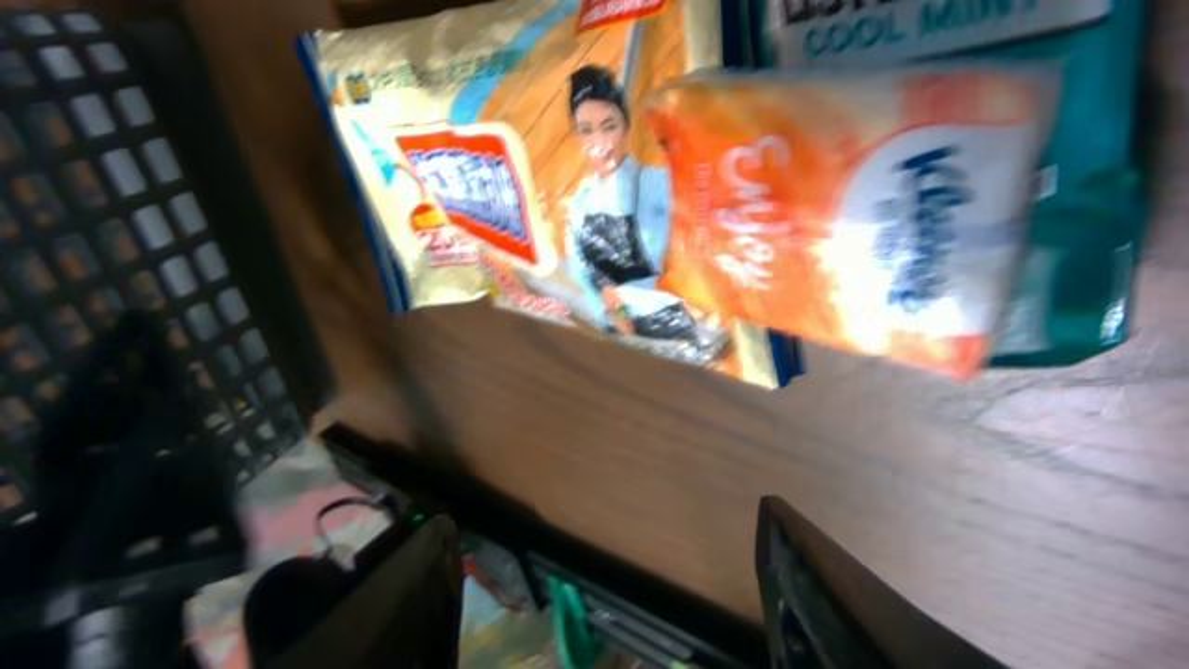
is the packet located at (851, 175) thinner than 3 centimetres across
No

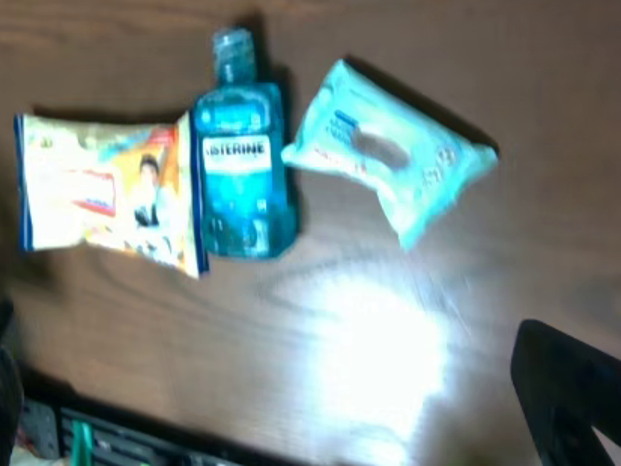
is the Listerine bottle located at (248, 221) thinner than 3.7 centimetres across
No

